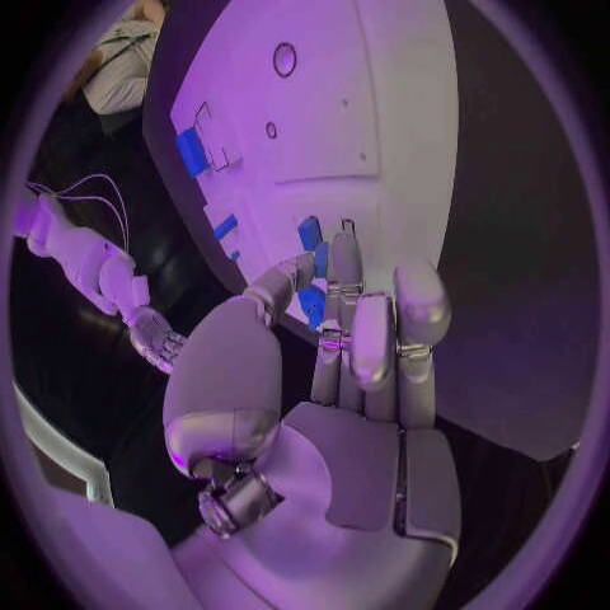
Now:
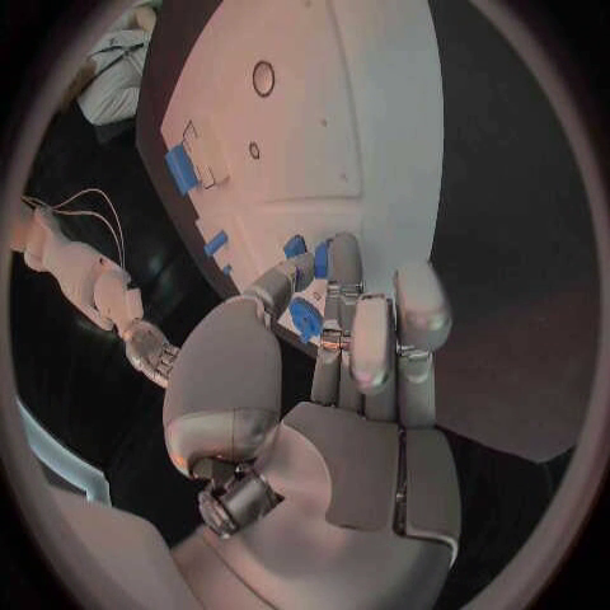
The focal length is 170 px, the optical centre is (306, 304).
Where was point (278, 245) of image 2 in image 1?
[291, 228]
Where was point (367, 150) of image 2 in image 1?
[386, 134]
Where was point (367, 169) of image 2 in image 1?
[386, 152]
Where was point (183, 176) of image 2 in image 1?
[193, 159]
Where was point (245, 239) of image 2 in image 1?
[256, 223]
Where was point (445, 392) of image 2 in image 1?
[452, 384]
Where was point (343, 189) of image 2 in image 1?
[361, 171]
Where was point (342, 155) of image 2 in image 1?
[361, 137]
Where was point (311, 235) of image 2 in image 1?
[326, 217]
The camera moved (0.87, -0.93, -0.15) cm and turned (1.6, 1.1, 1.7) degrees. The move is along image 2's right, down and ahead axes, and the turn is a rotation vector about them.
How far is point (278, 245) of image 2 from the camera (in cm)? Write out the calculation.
Match in image 1: (291, 228)
Lens distortion: too large to triangulate
Estimated depth ~ 18.8 cm
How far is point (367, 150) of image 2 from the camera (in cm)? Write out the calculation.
Match in image 1: (386, 134)
Lens distortion: too large to triangulate
Estimated depth ~ 8.3 cm
